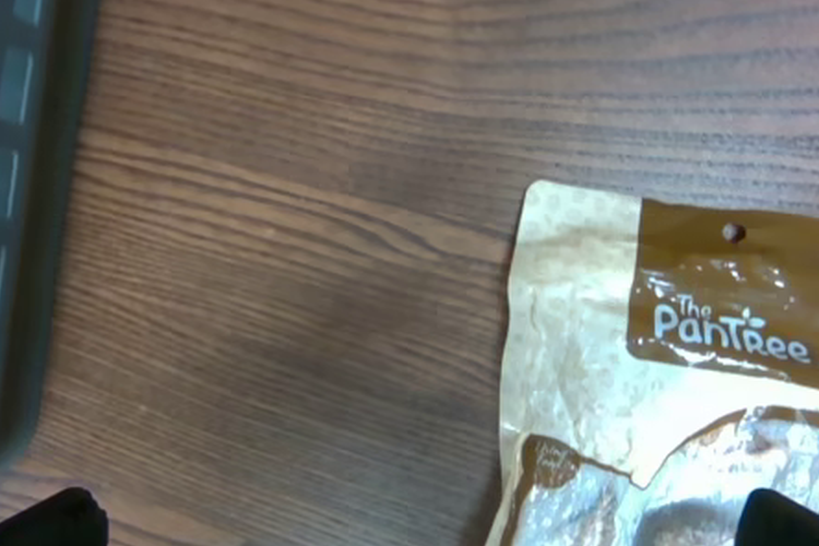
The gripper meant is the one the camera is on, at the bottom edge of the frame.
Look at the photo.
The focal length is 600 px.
| distance from camera to the tan-and-brown snack pouch @ <729, 336> (inches) | 8.2 |
| the tan-and-brown snack pouch @ <729, 336> lateral offset from the jaws (inches; use signs: + is right) | 4.4 |
